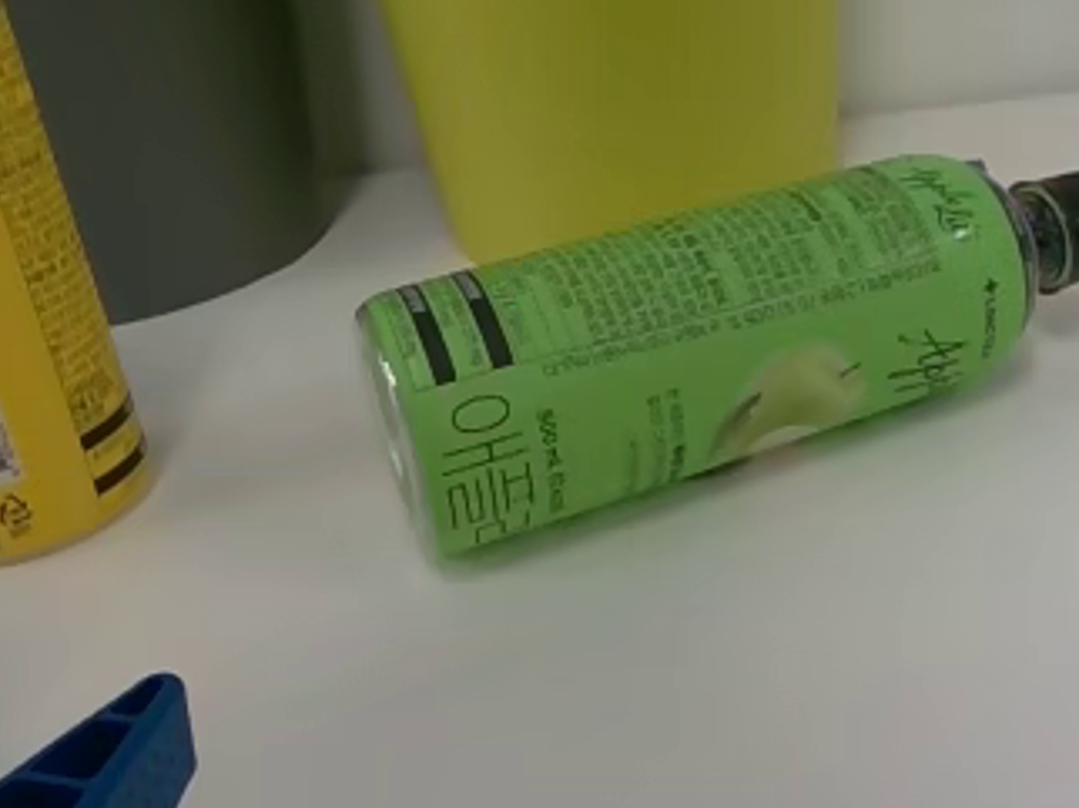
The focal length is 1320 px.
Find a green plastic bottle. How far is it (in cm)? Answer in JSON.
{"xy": [738, 353], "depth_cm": 30.6}
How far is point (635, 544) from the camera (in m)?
0.31
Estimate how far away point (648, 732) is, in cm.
25.3
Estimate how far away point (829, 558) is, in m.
0.30
